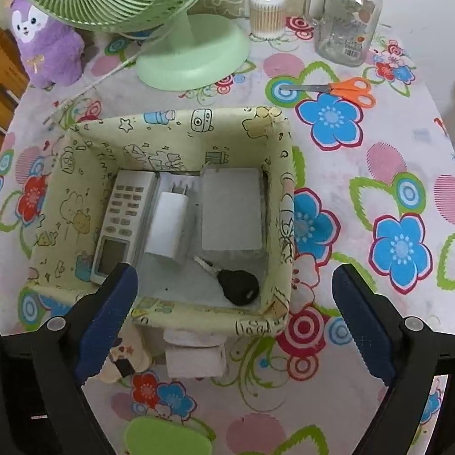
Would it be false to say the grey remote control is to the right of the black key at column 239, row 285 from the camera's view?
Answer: yes
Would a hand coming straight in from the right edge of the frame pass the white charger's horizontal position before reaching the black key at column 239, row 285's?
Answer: no
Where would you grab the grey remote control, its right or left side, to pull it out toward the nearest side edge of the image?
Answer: left
